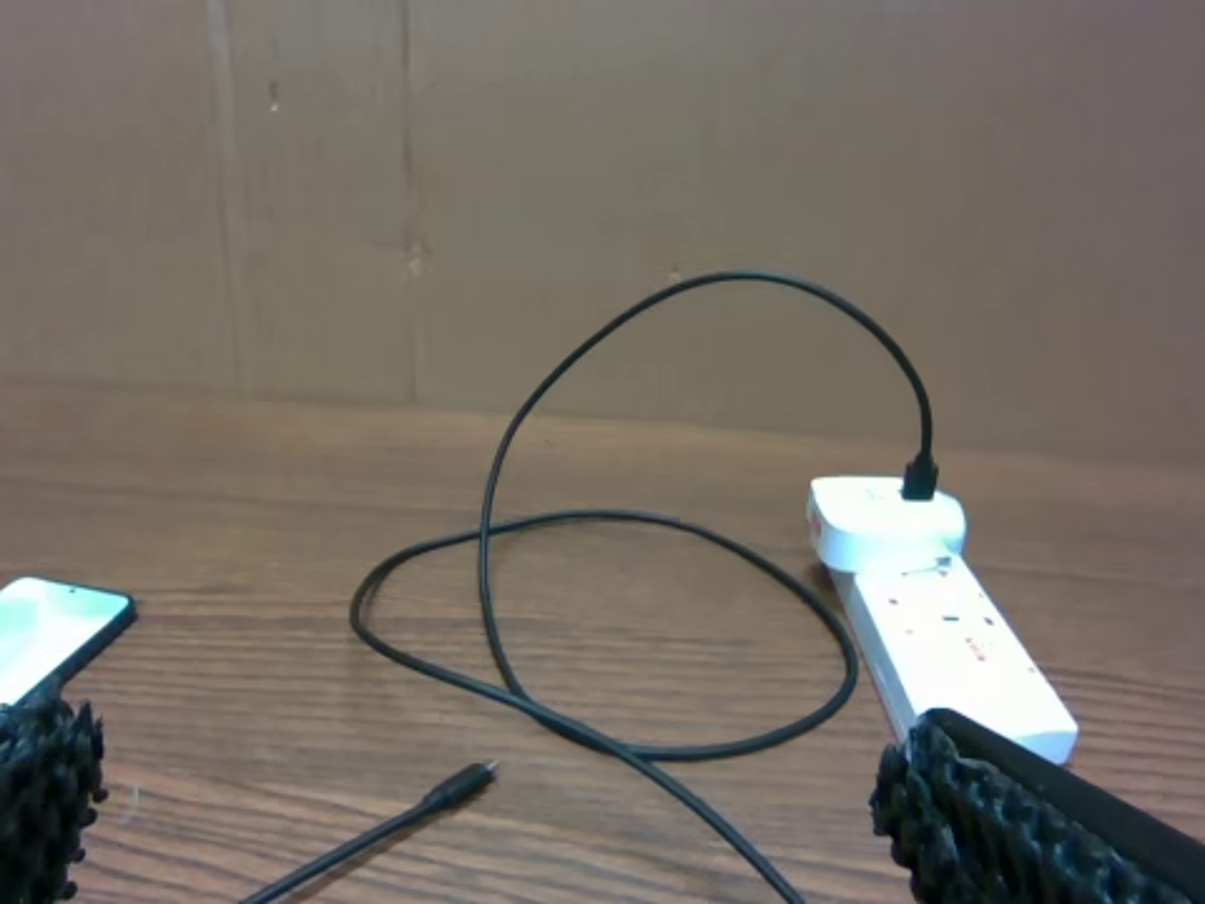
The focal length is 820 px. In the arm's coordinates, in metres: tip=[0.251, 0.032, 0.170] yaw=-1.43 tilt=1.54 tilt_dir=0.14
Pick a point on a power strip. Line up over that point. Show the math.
Power strip: at (947, 654)
Going straight down, the gripper lands: below the picture
Offset right in the picture ≈ 0.186 m
Offset up in the picture ≈ 0.200 m
Picture right, in the arm's axes = (cos(yaw), sin(yaw)) = (cos(-1.43), sin(-1.43)) = (0.140, -0.990)
Picture up, in the arm's axes = (-sin(yaw), cos(yaw)) = (0.990, 0.140)
Move = offset right × picture right + offset up × picture up = 0.186 × (0.140, -0.990) + 0.200 × (0.990, 0.140) = (0.224, -0.156) m
Target = tip + move = (0.251, 0.032) + (0.224, -0.156) = (0.475, -0.124) m
Distance to move = √(0.224² + (-0.156)²) = 0.273 m
Lined up before the move (within 0.02 m)? 0.273 ≥ 0.02, so no
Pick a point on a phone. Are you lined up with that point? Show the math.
Phone: at (43, 626)
Going straight down, the gripper lands: below the picture
Offset right in the picture ≈ -0.221 m
Offset up in the picture ≈ 0.235 m
Picture right, in the arm's axes = (cos(yaw), sin(yaw)) = (cos(-1.43), sin(-1.43)) = (0.140, -0.990)
Picture up, in the arm's axes = (-sin(yaw), cos(yaw)) = (0.990, 0.140)
Move = offset right × picture right + offset up × picture up = -0.221 × (0.140, -0.990) + 0.235 × (0.990, 0.140) = (0.202, 0.252) m
Target = tip + move = (0.251, 0.032) + (0.202, 0.252) = (0.453, 0.284) m
Distance to move = √(0.202² + 0.252²) = 0.323 m
Lined up (within 0.02 m)? 0.323 ≥ 0.02, so no
